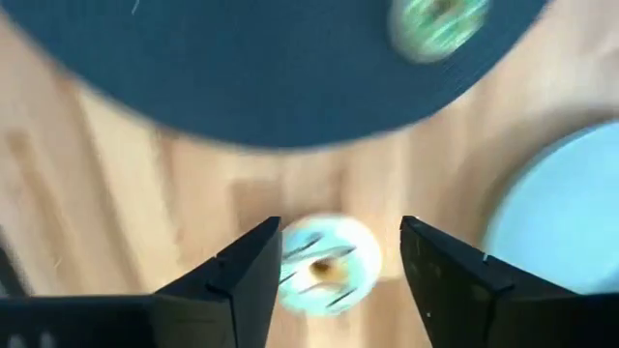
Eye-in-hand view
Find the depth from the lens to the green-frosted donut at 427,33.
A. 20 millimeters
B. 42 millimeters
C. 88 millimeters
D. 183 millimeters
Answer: D.
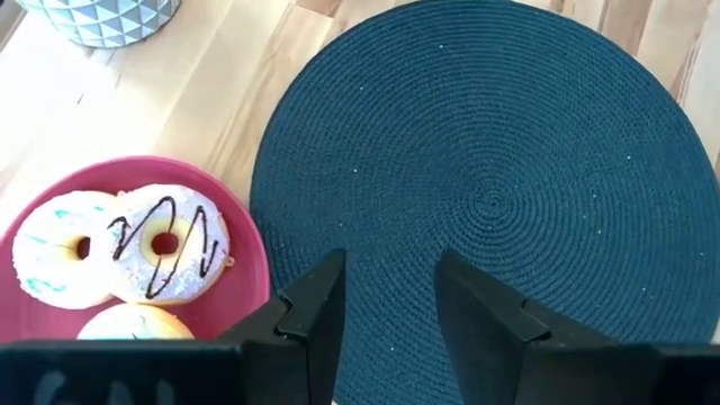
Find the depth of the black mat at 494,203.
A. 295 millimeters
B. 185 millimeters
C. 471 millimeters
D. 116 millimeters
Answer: A.
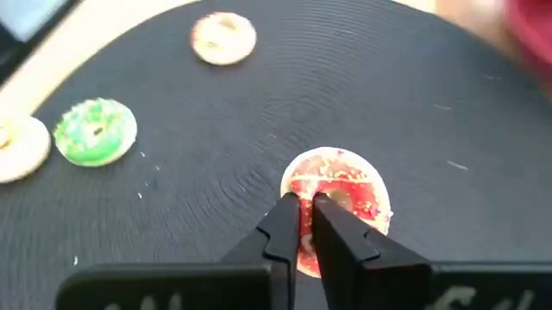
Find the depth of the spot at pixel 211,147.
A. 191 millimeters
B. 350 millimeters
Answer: A.
